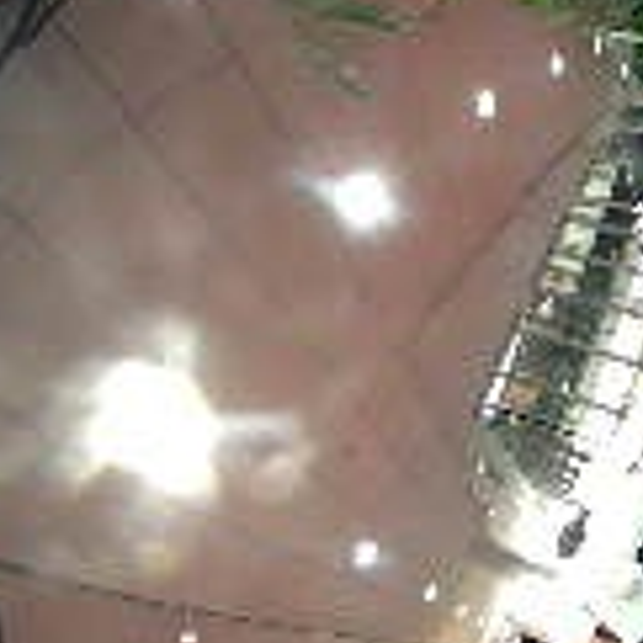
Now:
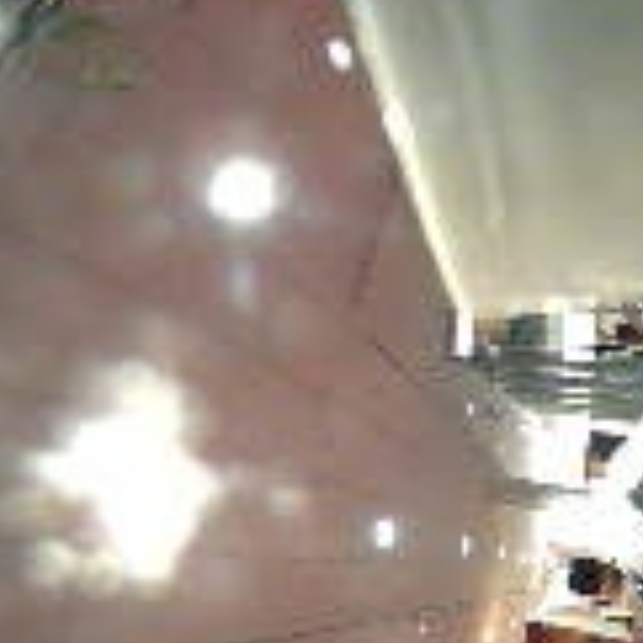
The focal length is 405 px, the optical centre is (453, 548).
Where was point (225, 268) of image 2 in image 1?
[316, 265]
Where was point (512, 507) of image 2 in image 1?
[485, 568]
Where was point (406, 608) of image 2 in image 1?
[360, 632]
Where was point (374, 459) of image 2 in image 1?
[379, 483]
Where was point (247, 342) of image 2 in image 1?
[309, 338]
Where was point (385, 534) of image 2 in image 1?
[365, 555]
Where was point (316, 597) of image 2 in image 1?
[282, 592]
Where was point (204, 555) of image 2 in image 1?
[199, 515]
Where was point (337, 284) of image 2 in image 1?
[403, 315]
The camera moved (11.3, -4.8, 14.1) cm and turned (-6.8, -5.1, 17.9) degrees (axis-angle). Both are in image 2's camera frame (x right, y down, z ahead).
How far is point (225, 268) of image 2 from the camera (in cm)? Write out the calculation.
Match in image 1: (316, 265)
Lens distortion: too large to triangulate
Depth by eye ≈ 178.9 cm
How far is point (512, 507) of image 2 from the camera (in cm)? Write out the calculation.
Match in image 1: (485, 568)
Lens distortion: small
With the camera's turn undone = (485, 568) rotated by (6.8, 5.1, -17.9) degrees = (518, 504)
Parallax in x = 518 − 512 = 6 px, too small to triangulate
Depth by eye ≈ 644.2 cm
